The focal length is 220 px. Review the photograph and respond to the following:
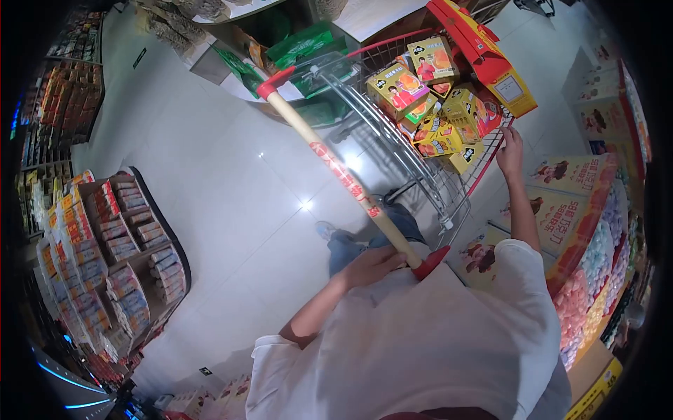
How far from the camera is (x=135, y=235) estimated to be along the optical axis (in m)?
1.157

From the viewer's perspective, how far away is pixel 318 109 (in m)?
0.985

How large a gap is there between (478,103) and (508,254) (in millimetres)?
437

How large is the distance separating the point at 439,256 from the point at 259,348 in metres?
0.381

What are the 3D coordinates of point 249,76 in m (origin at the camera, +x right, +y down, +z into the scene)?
(-0.266, -0.437, 0.553)

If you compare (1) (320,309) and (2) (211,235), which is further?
(2) (211,235)

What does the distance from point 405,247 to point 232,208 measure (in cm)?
137.3

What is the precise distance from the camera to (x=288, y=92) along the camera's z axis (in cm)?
66.1

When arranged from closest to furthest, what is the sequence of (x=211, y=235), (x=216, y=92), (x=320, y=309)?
(x=320, y=309)
(x=216, y=92)
(x=211, y=235)

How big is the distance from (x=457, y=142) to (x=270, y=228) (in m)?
1.305

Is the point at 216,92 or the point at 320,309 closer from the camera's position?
the point at 320,309

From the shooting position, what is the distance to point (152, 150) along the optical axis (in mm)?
1325

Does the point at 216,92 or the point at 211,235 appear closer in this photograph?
the point at 216,92

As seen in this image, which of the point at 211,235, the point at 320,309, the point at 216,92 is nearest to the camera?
the point at 320,309

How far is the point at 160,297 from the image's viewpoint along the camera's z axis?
130.3cm

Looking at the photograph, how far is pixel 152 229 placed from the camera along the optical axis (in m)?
1.350

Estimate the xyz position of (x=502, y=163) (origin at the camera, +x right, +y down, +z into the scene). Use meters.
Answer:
(0.402, -0.116, 0.382)

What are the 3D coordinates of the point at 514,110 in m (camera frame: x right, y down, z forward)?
(0.548, -0.306, 0.414)

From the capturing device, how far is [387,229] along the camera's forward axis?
1.283ft

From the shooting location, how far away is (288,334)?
1.186 feet

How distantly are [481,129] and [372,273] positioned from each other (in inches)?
19.33

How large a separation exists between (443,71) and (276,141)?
1.090 metres

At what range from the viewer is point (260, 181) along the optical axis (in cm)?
139.6
